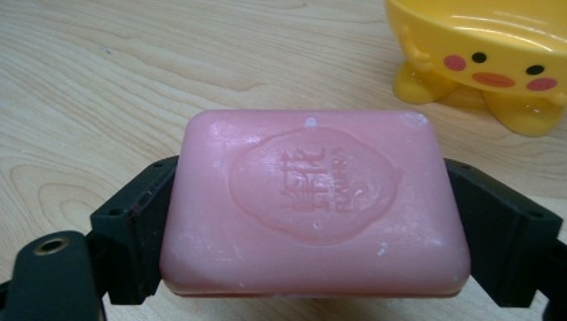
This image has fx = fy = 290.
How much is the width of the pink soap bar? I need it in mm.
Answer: 47
